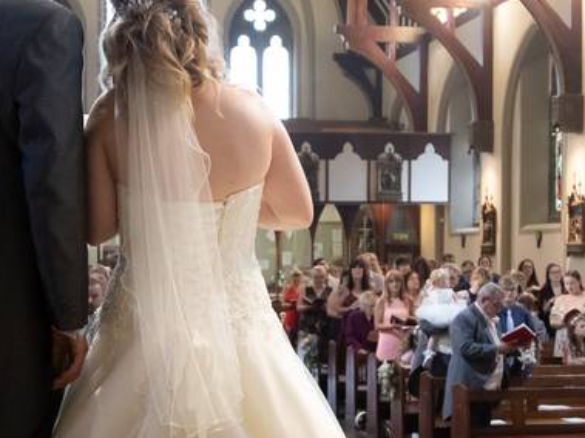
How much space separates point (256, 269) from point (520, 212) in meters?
14.6

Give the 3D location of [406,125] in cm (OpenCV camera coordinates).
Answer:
(181, -149, 2054)

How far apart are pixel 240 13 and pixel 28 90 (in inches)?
787

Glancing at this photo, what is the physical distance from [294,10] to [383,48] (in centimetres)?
215

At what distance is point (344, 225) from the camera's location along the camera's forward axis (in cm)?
1981

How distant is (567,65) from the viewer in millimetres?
14447

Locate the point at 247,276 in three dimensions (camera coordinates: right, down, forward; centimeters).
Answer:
(-9, 12, 256)

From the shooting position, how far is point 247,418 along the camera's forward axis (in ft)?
7.87

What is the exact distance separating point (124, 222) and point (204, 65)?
34 cm

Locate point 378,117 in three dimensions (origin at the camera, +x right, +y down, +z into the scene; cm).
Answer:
(148, -175, 2230)

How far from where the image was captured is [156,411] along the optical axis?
7.62ft

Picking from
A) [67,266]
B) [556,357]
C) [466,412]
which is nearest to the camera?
[67,266]

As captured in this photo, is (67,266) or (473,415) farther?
(473,415)

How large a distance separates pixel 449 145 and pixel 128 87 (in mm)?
16738

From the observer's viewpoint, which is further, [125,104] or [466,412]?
[466,412]

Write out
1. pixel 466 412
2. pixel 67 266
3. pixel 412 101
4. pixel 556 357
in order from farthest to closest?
pixel 412 101 → pixel 556 357 → pixel 466 412 → pixel 67 266

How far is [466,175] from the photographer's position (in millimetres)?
18664

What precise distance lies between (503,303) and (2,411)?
6.14m

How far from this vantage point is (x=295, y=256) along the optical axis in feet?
71.7

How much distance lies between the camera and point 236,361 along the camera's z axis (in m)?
2.42

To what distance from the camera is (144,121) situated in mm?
2386

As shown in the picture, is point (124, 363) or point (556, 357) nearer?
point (124, 363)

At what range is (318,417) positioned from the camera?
2.42 m
